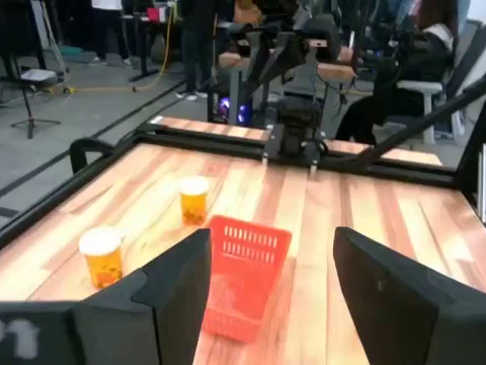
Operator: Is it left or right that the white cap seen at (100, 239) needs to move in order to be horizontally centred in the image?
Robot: Right.
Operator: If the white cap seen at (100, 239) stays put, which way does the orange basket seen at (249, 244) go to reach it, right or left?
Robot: Left.
